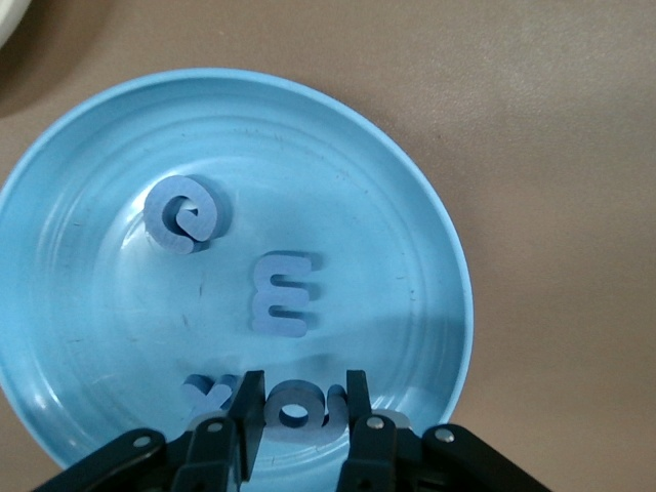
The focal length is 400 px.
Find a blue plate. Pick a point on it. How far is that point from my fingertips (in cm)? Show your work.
Where the fingertips would meet: pixel (304, 391), depth ≈ 16.4 cm
Blue plate: pixel (113, 317), depth ≈ 18.0 cm
Ahead = object depth − fingertip depth = 18.0 − 16.4 = 1.6 cm
Right of the fingertips ≈ -8.8 cm
Down from the fingertips ≈ -2.8 cm
Straight-line distance = √(ahead² + right² + down²) = √(1.6² + (-8.8)² + (-2.8)²) = 9.4 cm
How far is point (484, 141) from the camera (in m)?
0.164
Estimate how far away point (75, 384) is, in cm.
18.0
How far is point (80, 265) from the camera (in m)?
0.173
